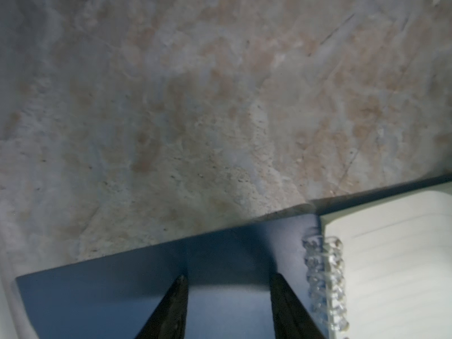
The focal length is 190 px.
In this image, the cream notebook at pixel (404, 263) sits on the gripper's right.
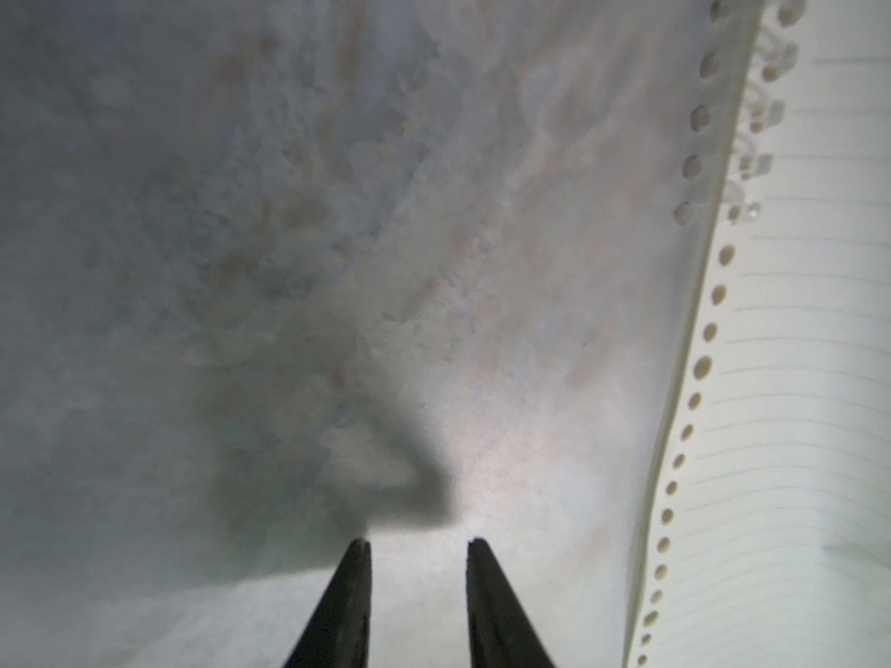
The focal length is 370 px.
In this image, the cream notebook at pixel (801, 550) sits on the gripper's right.
